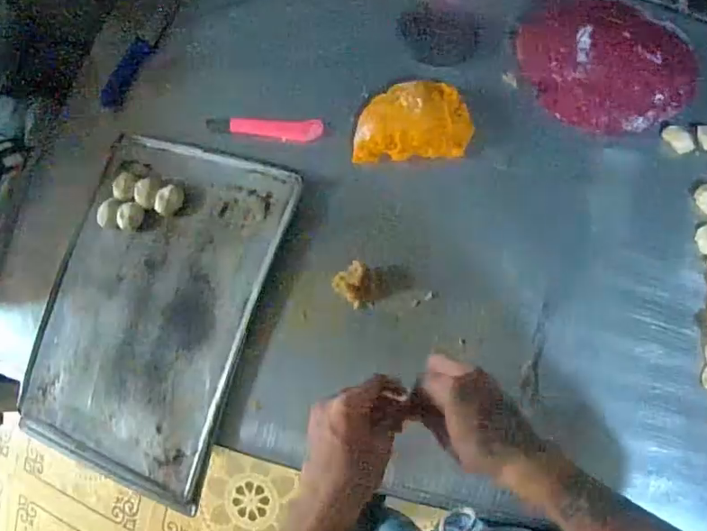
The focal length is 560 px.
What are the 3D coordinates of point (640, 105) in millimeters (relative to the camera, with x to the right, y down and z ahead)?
(357, -222, 628)

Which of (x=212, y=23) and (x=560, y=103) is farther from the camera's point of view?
(x=212, y=23)

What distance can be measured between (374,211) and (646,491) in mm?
478

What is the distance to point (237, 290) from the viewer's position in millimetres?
684

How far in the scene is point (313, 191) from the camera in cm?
70.6

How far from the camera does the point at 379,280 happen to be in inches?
26.02

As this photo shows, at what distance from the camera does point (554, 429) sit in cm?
58.5

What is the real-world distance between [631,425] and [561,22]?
1.729 feet

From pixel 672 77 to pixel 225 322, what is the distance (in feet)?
2.190

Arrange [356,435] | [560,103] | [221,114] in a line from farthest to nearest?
[221,114], [560,103], [356,435]

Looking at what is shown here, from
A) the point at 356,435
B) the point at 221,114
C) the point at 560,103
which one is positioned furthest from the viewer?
the point at 221,114

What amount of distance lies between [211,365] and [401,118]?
1.239ft

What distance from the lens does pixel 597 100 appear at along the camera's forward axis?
0.638 metres

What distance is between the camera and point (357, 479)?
444mm

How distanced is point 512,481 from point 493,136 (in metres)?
0.435

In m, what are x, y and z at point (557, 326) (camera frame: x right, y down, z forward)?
(0.240, 0.069, 0.618)

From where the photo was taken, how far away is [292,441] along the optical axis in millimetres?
636

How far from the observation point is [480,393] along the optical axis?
17.60 inches

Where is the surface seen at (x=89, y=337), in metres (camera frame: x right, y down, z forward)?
(-0.367, 0.085, 0.699)

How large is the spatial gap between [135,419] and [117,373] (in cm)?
6.8

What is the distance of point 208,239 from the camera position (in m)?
0.704
